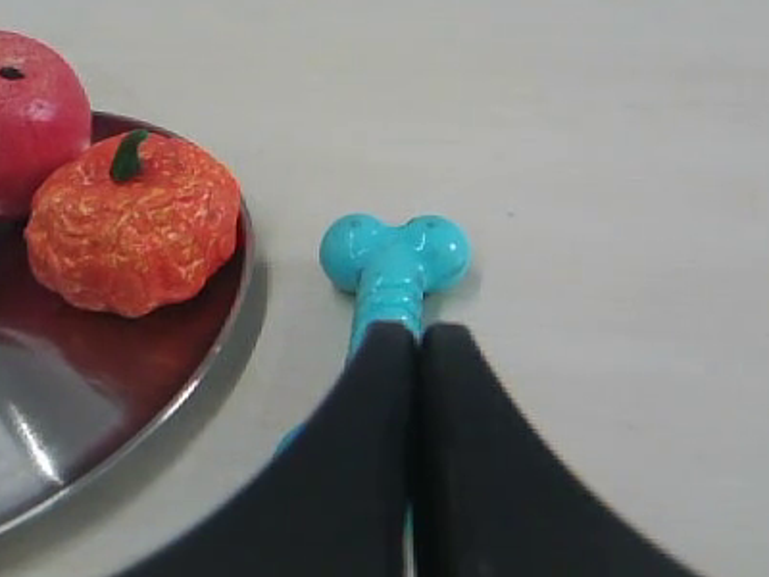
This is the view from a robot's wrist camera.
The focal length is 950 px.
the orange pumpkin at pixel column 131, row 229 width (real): 8cm
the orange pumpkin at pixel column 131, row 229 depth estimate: 35cm
